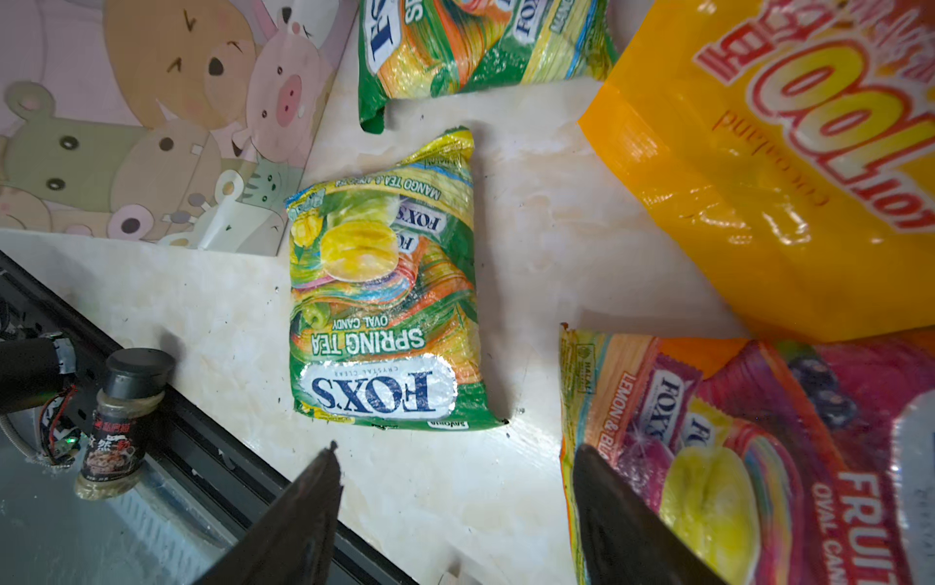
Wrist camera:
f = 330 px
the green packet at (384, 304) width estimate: 0.11m
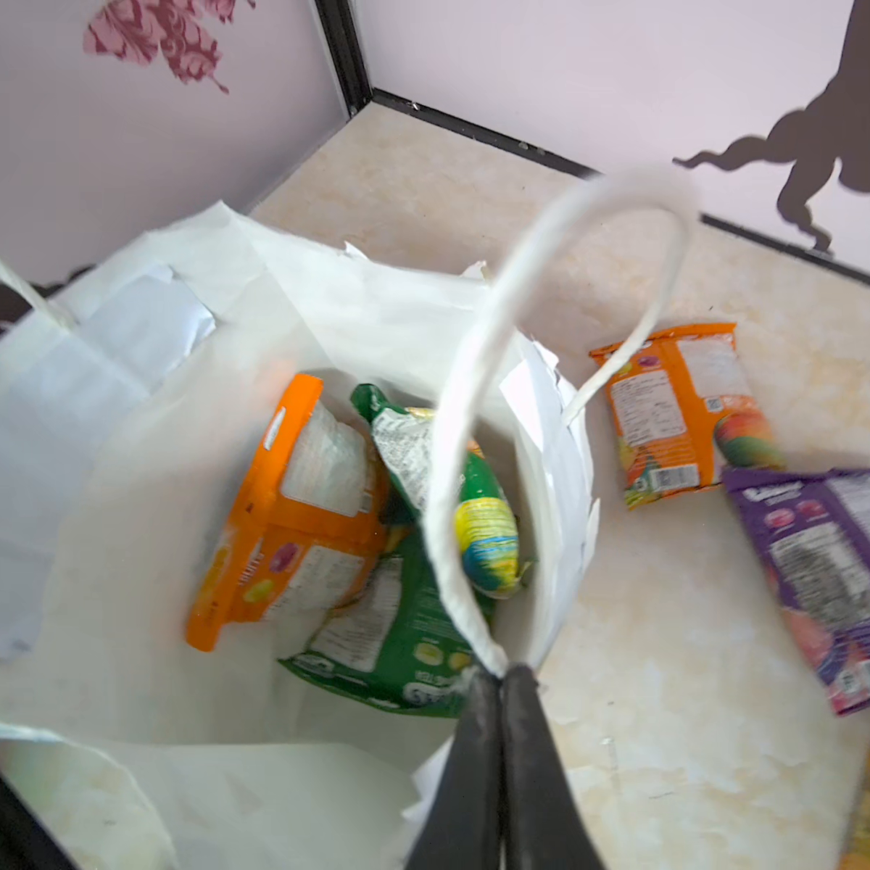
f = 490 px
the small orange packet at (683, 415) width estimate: 0.12m
